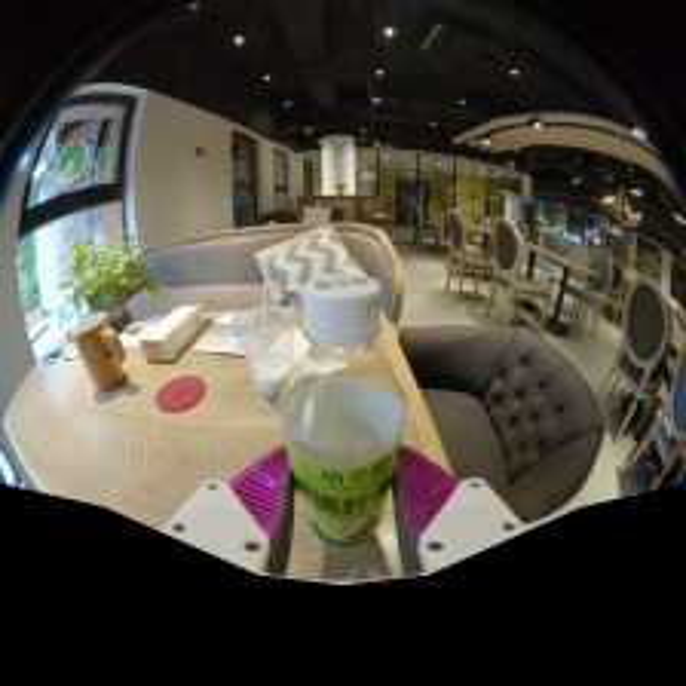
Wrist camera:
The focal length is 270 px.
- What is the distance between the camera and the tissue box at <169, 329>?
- 43.4 cm
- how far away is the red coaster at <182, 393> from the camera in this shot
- 35.6 cm
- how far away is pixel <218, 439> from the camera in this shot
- 28.9 cm
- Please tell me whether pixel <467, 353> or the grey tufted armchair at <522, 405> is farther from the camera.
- pixel <467, 353>
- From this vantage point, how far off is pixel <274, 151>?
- 420.4 cm
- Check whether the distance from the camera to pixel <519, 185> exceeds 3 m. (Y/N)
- Y
